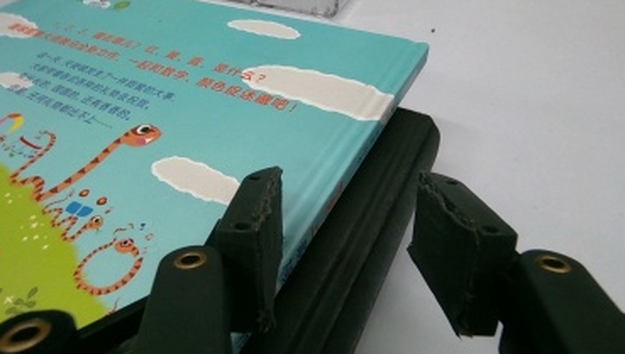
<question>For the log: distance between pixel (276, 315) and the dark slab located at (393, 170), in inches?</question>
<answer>Estimated: 2.9 inches.</answer>
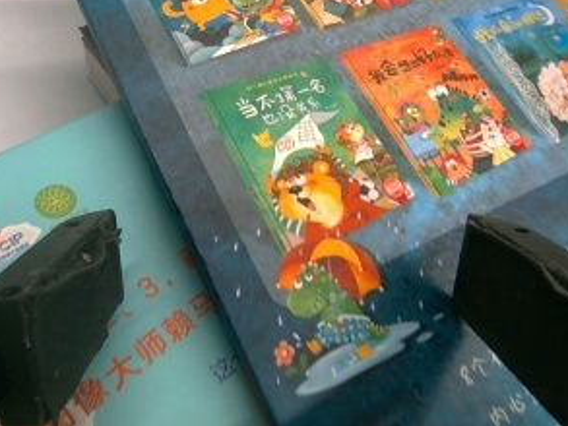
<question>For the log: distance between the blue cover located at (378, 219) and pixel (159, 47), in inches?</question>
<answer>Estimated: 3.0 inches.</answer>
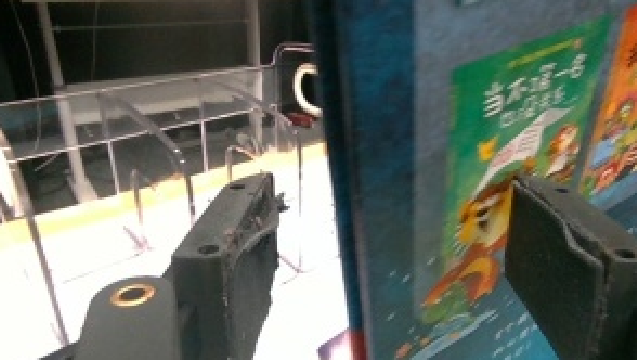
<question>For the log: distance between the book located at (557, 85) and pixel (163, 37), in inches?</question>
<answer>Estimated: 78.7 inches.</answer>
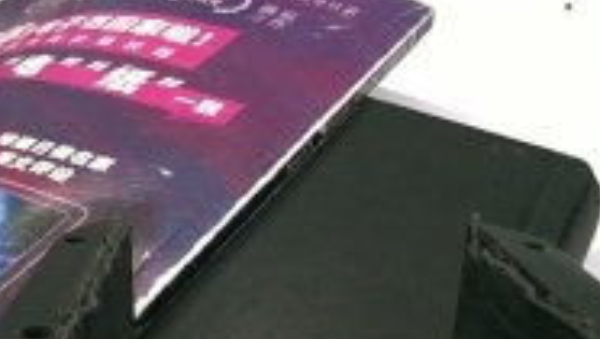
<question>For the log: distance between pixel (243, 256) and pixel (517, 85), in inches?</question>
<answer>Estimated: 6.1 inches.</answer>
